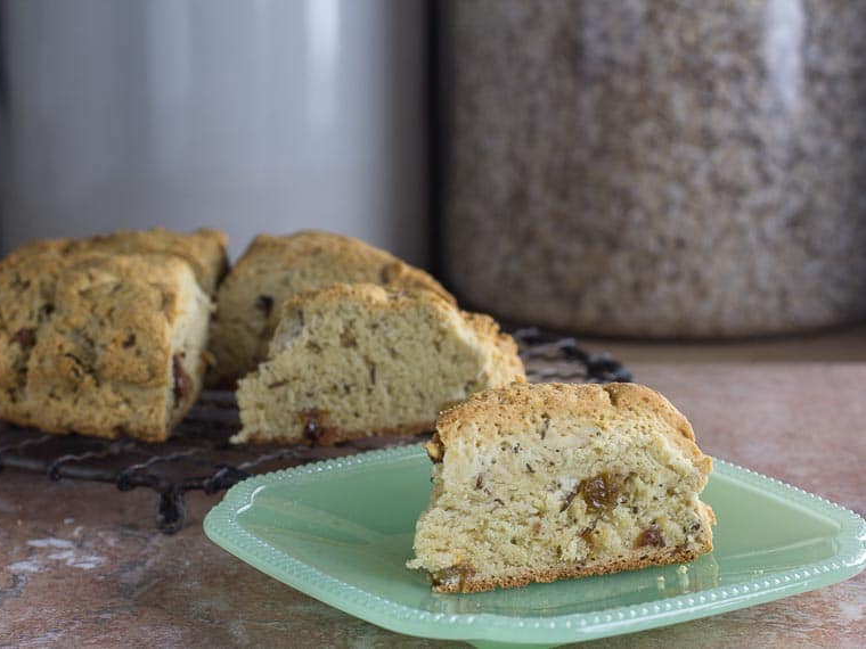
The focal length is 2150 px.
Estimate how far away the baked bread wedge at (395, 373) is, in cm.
69.1
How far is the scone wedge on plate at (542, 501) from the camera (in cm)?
57.0
